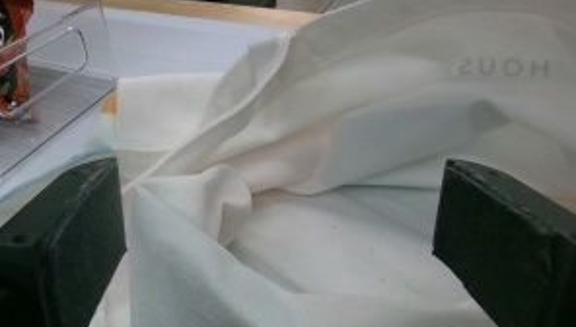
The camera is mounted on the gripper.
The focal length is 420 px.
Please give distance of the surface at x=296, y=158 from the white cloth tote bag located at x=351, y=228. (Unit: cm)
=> 5.0 cm
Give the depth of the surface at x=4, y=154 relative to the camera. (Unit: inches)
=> 11.8 in
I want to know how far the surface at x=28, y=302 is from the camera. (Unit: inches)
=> 2.5 in
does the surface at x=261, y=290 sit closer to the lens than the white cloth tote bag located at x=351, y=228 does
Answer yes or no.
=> yes
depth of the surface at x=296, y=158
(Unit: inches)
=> 9.8 in
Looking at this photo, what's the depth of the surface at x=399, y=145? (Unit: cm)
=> 23.4 cm
